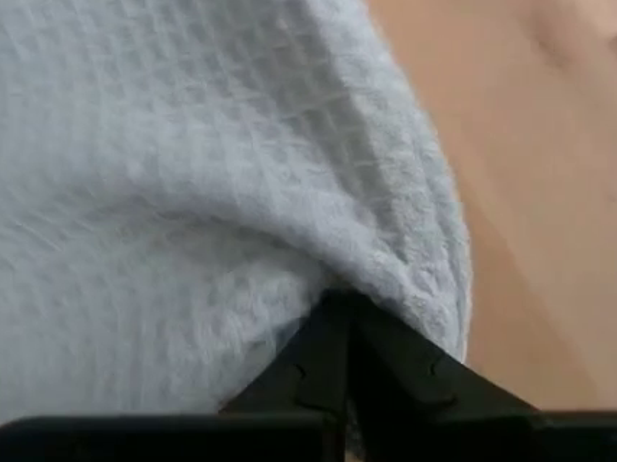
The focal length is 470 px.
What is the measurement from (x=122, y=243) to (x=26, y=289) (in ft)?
0.079

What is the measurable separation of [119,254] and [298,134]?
1.82 inches

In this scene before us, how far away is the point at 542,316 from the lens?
8.7 centimetres

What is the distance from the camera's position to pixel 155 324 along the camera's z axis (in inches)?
3.86

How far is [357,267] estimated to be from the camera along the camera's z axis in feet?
0.295

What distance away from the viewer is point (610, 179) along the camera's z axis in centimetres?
8.6

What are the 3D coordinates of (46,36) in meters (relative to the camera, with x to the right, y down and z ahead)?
(-0.061, -0.045, 0.108)

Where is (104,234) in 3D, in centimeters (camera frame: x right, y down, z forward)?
(-4.4, 0.1, 10.1)

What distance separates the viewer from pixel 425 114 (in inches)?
3.67

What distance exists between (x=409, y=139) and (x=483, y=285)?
31 millimetres

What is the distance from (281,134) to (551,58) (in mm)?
54

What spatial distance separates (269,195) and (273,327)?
0.087 ft

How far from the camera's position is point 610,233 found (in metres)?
0.086

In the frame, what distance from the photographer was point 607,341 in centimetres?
8.6

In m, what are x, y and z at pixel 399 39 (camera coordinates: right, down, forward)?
(0.018, -0.038, 0.093)

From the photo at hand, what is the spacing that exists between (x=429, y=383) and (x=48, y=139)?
9.5cm

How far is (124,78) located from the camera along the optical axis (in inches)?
4.16

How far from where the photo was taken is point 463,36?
0.091 m
